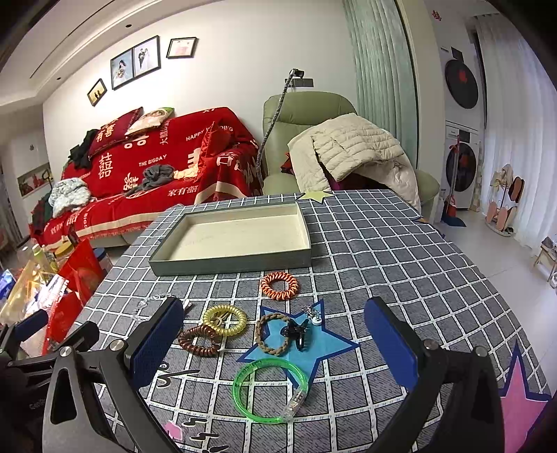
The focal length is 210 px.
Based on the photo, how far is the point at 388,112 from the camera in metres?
1.149

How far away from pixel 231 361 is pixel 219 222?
0.373 meters

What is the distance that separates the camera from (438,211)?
1.419 meters

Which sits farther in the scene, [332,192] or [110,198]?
[110,198]

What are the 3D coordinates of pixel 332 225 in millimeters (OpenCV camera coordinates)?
(132, -28, 458)

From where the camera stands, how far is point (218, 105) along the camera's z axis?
1.652m

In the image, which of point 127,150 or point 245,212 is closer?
point 245,212

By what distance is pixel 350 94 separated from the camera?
5.169 ft

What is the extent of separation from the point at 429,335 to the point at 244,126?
6.435 ft

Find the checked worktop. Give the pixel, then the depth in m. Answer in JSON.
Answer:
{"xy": [400, 251], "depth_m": 0.348}

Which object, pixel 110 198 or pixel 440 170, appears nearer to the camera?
pixel 440 170

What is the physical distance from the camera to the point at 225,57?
56.21 inches

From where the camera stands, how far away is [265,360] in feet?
0.667

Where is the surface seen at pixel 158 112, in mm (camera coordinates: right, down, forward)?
(-1056, -1162, 1522)

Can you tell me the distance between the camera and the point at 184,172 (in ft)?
4.945

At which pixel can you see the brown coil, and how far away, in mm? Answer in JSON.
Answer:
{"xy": [200, 340], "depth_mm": 239}

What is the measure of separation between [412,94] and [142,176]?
217.9 cm

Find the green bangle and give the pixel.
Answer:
(270, 390)

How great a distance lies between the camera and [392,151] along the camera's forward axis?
30.84 inches

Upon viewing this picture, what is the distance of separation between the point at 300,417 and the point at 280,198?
1.827ft

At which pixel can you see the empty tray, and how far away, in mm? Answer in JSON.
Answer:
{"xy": [230, 261], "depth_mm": 338}
